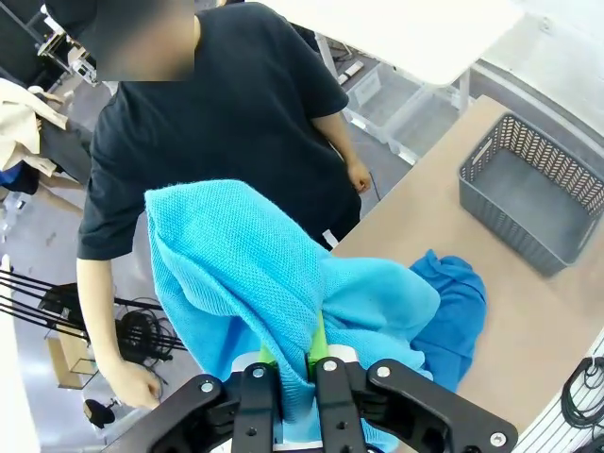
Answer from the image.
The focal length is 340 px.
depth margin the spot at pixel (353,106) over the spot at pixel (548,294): 138.0 centimetres.
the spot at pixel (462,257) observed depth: 67.7 centimetres.
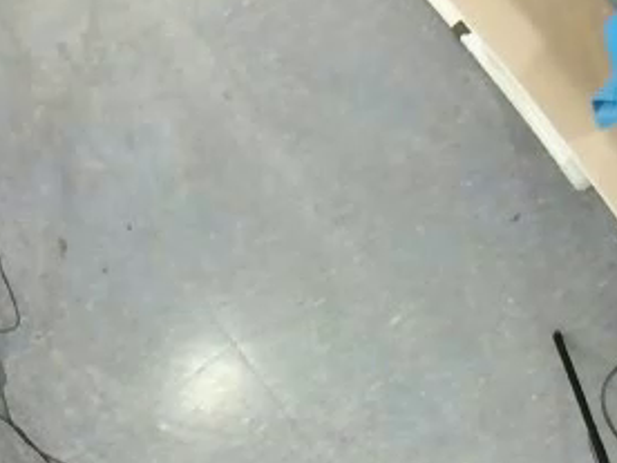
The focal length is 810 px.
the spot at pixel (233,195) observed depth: 143.3 centimetres.
